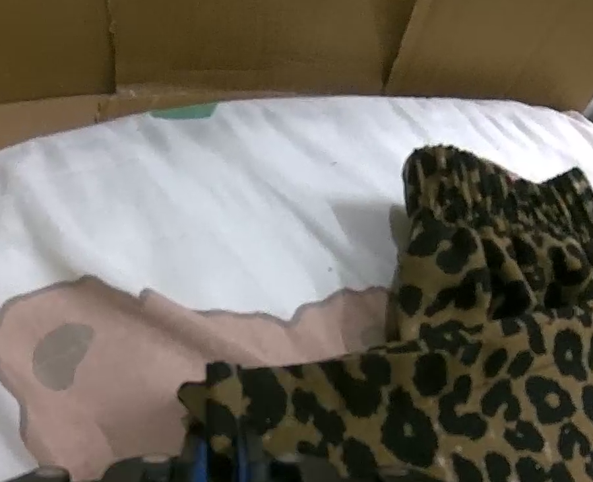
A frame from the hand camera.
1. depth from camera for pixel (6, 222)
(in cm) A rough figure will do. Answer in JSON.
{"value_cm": 20}
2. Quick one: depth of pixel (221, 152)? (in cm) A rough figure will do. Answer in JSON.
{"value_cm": 27}
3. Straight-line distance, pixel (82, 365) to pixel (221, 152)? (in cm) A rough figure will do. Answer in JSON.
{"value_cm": 14}
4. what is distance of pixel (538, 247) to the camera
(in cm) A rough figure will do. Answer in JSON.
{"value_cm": 22}
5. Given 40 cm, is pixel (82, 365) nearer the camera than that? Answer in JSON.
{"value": true}
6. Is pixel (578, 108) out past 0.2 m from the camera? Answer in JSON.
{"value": true}
